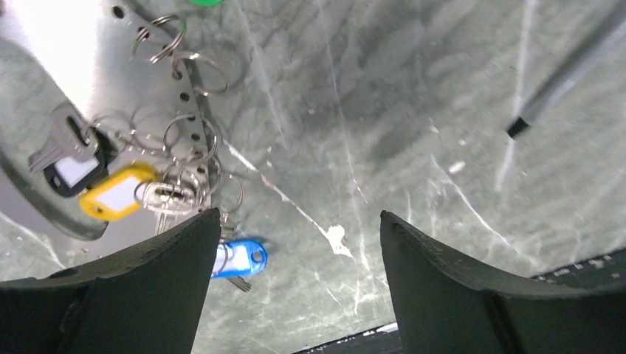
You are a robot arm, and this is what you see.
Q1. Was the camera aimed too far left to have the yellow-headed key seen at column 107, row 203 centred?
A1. no

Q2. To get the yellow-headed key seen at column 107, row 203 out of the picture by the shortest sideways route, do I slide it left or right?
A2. left

